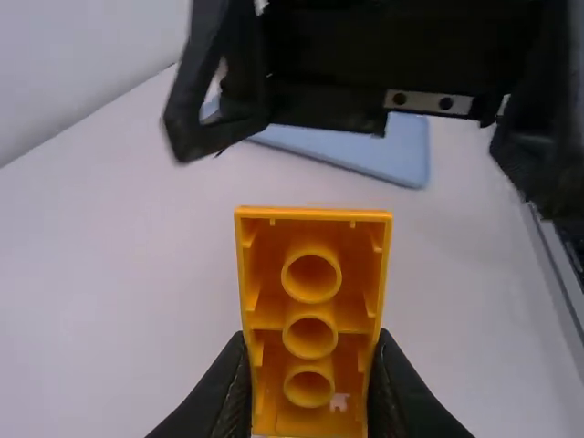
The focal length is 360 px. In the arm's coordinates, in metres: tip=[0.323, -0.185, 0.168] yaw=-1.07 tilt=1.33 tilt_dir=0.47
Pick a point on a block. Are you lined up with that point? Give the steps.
Block: pixel (312, 314)
Spot straight below the gripper: (301, 351)
Gap right in the picture ≈ 0.000 m
Gap up in the picture ≈ -0.002 m
Picture right, in the arm's axes = (cos(yaw), sin(yaw)) = (cos(-1.07), sin(-1.07)) = (0.480, -0.877)
Picture up, in the arm's axes = (-sin(yaw), cos(yaw)) = (0.877, 0.480)
Move = gap right × picture right + gap up × picture up = 0.000 × (0.480, -0.877) + (-0.002) × (0.877, 0.480) = (-0.002, -0.001) m
New position = tip + move = (0.323, -0.185) + (-0.002, -0.001) = (0.321, -0.186) m
Distance to move = √((-0.002)² + (-0.001)²) = 0.002 m
Lined up (within 0.02 m)? 0.002 < 0.02, so yes
